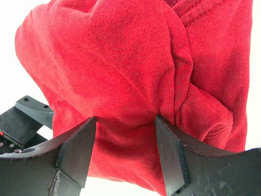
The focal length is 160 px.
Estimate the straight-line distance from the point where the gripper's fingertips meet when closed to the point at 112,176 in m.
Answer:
0.067

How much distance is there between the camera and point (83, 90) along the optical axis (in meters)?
0.141

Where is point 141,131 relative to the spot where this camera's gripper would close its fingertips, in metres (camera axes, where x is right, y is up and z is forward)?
(0.014, -0.009, -0.008)

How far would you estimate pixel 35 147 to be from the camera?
0.261 feet

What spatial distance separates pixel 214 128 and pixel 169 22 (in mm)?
81

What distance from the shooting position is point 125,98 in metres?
0.128

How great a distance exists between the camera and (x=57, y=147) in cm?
7.8

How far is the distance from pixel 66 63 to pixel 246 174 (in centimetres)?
13.5

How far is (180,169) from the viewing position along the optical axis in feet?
0.245

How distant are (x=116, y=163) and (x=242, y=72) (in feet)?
0.429

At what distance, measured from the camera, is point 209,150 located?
71 millimetres

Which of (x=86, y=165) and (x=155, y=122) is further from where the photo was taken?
(x=155, y=122)

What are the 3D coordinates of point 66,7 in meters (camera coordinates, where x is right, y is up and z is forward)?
(-0.049, 0.069, 0.120)

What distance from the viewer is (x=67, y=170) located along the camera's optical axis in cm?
8.3

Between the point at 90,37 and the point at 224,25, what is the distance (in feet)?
0.290

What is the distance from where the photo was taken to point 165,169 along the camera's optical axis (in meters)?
0.110

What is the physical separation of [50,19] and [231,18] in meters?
0.129

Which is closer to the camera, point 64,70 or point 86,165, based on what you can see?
point 86,165

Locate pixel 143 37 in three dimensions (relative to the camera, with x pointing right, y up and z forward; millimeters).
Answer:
(8, 40, 105)

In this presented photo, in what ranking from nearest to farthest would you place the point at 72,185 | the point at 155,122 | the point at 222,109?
the point at 72,185
the point at 222,109
the point at 155,122

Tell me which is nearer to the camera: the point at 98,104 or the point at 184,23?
the point at 184,23

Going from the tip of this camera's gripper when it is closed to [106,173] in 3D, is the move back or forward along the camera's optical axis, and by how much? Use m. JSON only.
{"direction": "forward", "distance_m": 0.023}

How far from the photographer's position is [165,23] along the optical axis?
0.101m

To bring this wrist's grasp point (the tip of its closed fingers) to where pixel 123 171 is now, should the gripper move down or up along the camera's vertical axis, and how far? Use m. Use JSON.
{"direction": "down", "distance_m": 0.053}

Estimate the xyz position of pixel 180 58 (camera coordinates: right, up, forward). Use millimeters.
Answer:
(34, 28, 111)

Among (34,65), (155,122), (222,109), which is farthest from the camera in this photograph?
(34,65)

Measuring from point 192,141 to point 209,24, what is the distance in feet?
0.246
